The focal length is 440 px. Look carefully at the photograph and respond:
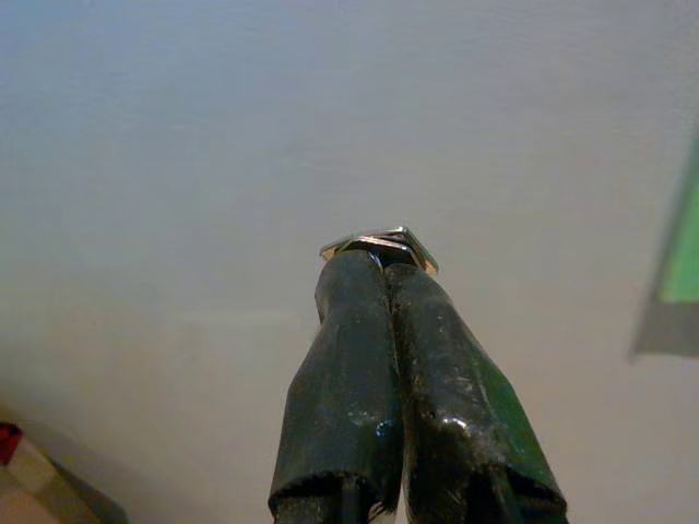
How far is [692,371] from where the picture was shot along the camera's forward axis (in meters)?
0.280

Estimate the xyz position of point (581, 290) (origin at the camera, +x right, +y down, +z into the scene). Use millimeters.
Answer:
(138, 21, 262)

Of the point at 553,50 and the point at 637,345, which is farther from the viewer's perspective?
the point at 637,345

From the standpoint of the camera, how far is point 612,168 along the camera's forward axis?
22.1cm

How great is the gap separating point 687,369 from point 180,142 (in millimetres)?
345

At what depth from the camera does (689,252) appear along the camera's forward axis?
0.229 meters

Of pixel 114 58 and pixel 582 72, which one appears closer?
pixel 582 72

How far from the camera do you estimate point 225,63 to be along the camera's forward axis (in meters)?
0.229

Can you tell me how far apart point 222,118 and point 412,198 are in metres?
0.116

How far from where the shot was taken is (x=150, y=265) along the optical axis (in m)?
0.317

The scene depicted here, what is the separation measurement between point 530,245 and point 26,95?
1.010 feet

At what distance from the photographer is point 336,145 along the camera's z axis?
0.243m

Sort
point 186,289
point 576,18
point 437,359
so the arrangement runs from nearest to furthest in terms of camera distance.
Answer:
point 437,359
point 576,18
point 186,289

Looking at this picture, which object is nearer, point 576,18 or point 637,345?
point 576,18

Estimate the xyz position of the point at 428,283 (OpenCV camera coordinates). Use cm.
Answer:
(1.5, 0.5, 8.2)

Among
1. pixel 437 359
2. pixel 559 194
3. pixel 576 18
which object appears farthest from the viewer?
pixel 559 194

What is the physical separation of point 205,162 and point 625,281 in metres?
0.255

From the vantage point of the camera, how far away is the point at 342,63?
0.219 meters

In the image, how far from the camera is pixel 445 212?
25.1cm

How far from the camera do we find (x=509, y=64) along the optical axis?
0.674ft

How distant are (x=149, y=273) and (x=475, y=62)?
259 mm

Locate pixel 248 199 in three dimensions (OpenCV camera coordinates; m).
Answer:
(-0.063, -0.035, 0.272)

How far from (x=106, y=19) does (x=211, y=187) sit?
10.0 centimetres
